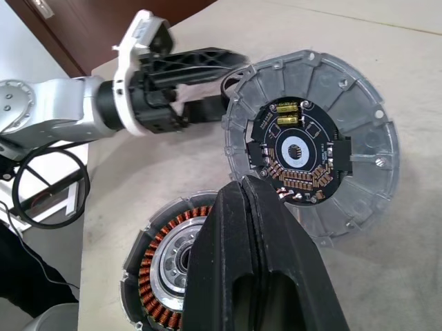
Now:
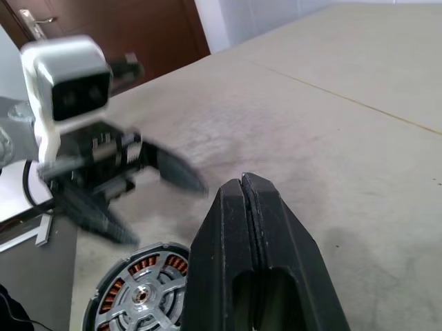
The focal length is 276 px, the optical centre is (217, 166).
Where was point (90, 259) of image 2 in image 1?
[99, 223]
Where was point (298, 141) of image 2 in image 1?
hidden
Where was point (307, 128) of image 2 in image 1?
hidden
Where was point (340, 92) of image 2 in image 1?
[375, 18]
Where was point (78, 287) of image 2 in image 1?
[87, 252]
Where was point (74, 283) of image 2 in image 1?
[84, 249]
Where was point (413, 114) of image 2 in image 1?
out of view
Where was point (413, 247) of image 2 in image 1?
out of view
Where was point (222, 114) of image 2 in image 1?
hidden
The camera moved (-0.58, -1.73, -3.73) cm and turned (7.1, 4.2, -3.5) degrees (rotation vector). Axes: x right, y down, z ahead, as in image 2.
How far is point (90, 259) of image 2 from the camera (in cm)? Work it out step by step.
In image 1: (99, 223)
Lens distortion: small
Without the rotation = (99, 223) rotated by (-7.1, -4.2, 3.5) degrees = (65, 254)
Parallax in x = 65 − 90 = -25 px
Pixels from centre = 65 − 217 = -152 px
Depth = (focal length × move right − pixels from centre × move ahead) ÷ parallax = (276 × (-0.58) − (-152) × (-3.73)) ÷ (-25) = (-160.08 − 566.96) ÷ (-25) = -727.04 ÷ (-25) = 29.1 cm
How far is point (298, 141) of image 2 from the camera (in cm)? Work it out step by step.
In image 1: hidden, so can't triangulate
Estimated depth ≈ 33.4 cm
